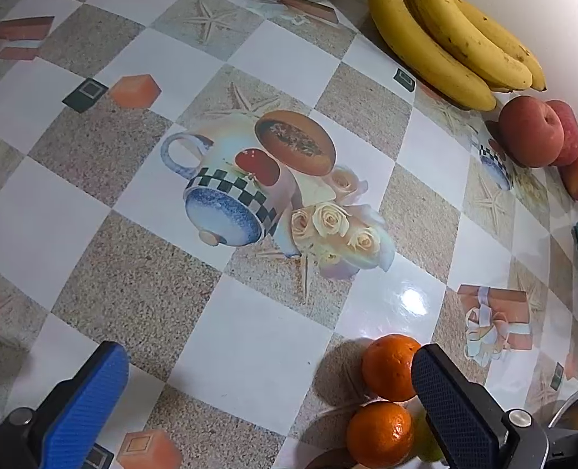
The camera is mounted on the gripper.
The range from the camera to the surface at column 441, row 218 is 22.9 cm.
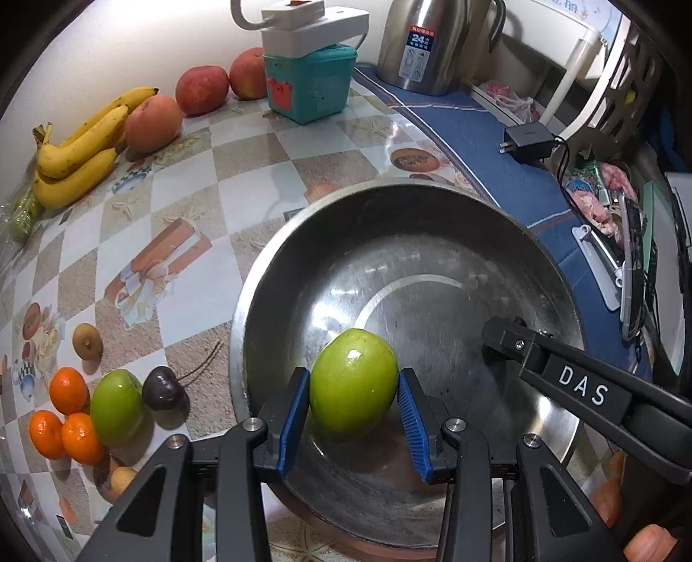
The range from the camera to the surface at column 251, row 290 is 12.8 cm.
